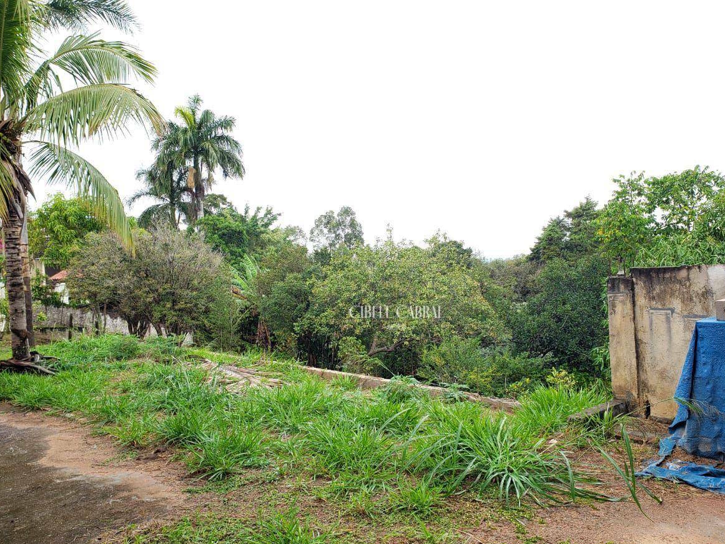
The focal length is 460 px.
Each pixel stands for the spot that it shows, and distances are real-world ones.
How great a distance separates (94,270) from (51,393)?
289 inches

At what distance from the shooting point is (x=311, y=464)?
3326 mm

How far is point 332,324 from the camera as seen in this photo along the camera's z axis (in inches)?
429

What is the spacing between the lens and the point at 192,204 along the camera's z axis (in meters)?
26.9

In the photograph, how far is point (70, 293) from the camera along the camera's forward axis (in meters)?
13.9

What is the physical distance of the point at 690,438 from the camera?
333 centimetres

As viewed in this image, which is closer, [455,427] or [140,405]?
[455,427]

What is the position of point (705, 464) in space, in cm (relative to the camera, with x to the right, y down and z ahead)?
(249, 140, 325)

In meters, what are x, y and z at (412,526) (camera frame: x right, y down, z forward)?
(0.27, 1.37, 2.45)

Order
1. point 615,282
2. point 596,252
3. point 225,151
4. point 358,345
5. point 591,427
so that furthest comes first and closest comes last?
point 225,151 > point 596,252 > point 358,345 > point 615,282 > point 591,427

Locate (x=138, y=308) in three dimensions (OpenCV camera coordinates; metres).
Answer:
(-6.05, 0.98, 12.57)

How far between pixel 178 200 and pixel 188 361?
2165cm

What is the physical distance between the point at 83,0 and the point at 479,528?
406 inches

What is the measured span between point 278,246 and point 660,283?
20642 mm

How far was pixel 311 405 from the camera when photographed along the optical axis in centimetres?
453

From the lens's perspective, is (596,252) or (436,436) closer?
(436,436)

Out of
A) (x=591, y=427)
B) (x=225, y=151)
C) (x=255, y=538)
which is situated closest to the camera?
(x=255, y=538)

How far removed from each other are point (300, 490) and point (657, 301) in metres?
3.66

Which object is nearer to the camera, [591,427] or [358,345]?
[591,427]

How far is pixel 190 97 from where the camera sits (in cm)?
2540

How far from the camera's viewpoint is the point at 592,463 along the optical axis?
323 centimetres

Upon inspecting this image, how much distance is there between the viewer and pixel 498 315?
11214mm

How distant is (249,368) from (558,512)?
5328mm
